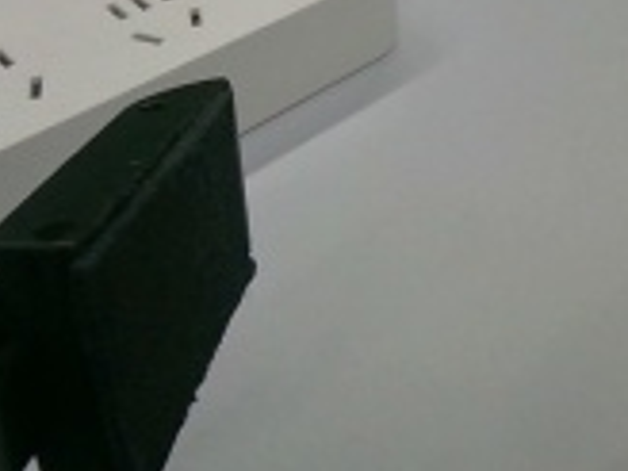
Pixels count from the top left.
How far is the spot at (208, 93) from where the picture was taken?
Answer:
10.7 cm
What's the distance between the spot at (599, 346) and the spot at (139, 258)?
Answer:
12.9 cm
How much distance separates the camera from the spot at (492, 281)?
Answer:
19.7 cm
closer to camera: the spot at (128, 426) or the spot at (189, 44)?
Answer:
The spot at (128, 426)
